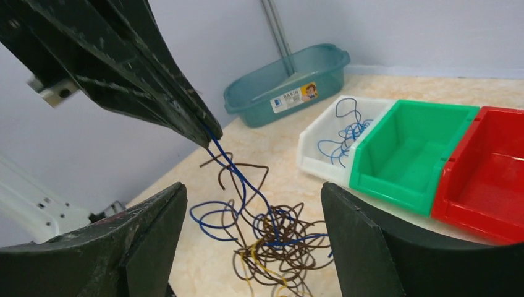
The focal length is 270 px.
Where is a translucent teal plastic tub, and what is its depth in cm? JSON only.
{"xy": [313, 66], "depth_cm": 88.4}
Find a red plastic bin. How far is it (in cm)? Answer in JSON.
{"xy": [479, 198], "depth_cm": 36.2}
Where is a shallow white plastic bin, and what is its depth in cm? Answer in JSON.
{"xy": [333, 128], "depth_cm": 54.6}
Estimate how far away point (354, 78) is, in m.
0.76
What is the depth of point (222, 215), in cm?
53.9
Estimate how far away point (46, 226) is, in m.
0.37
